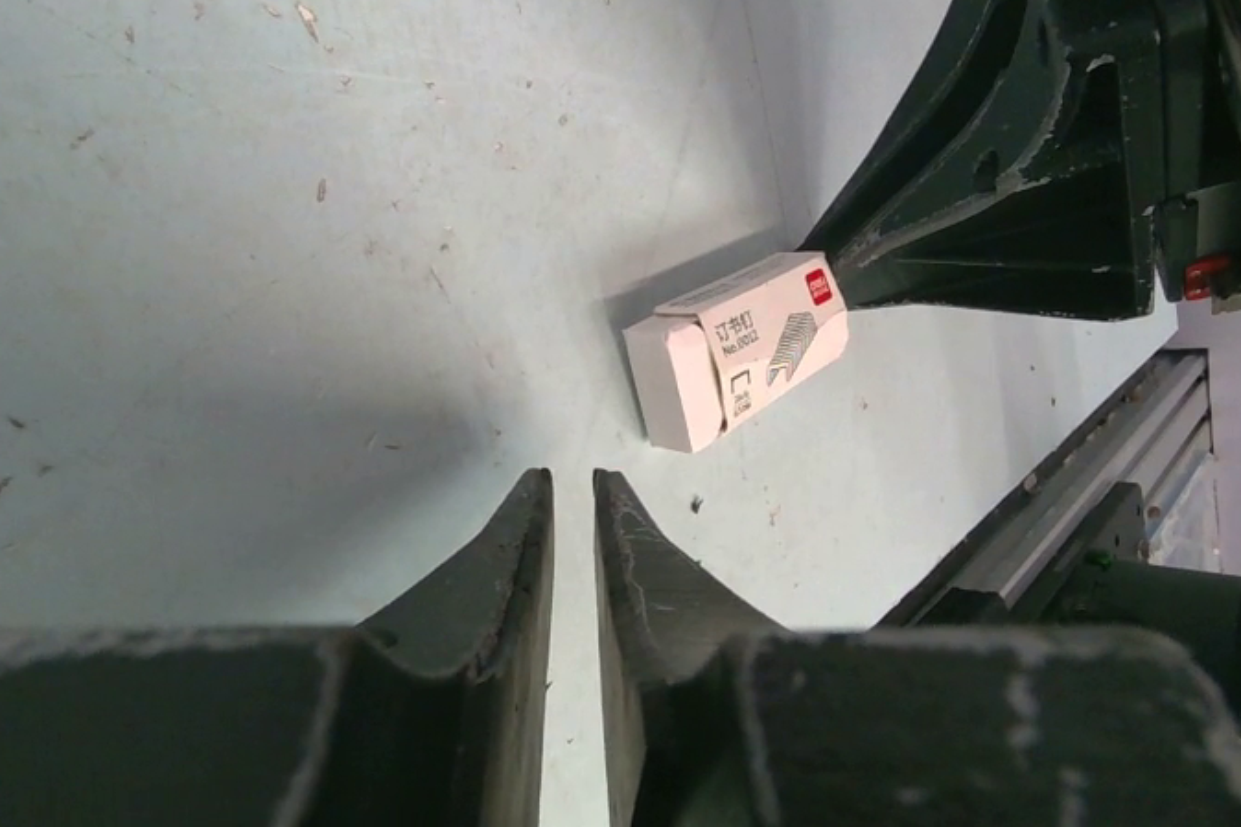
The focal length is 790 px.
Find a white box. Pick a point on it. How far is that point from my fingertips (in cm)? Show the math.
Where the fingertips would meet: at (572, 489), depth: about 14.9 cm
White box: at (730, 345), depth: about 18.0 cm
Ahead = object depth - fingertip depth = 18.0 - 14.9 = 3.1 cm
Right of the fingertips: about 3.5 cm
Down from the fingertips: about -2.9 cm
Distance = sqrt(ahead^2 + right^2 + down^2) = sqrt(3.1^2 + 3.5^2 + (-2.9)^2) = 5.5 cm
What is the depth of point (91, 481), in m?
0.113
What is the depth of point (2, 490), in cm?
10.6
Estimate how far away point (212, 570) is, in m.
0.123
